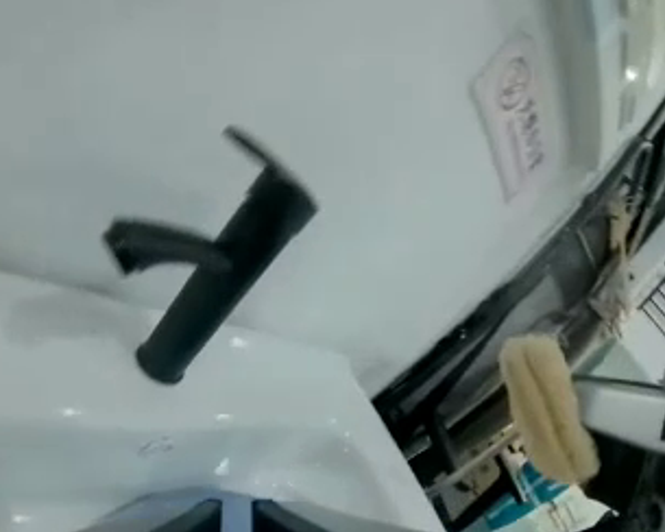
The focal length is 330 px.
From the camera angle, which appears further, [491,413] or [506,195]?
[491,413]

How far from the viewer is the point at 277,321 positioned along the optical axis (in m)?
0.405

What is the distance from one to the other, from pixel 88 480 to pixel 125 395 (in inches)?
3.23

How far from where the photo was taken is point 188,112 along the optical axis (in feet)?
0.699

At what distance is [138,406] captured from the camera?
7.62 inches

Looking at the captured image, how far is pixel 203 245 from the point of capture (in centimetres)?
18.2

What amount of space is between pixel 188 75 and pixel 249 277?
0.470 ft

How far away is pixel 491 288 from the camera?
2.216 ft

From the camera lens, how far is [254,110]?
24.3 centimetres

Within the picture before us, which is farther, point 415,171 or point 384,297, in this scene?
point 384,297

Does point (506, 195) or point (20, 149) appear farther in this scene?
point (506, 195)

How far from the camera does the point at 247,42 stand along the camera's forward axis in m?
0.212

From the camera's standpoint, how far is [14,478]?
120mm

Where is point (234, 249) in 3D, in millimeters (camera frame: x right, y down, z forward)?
(-60, -12, 203)

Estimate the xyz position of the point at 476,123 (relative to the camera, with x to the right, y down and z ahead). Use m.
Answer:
(0.171, -0.167, 0.395)

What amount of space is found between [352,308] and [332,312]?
3.4cm

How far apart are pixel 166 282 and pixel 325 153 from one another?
18.7 centimetres
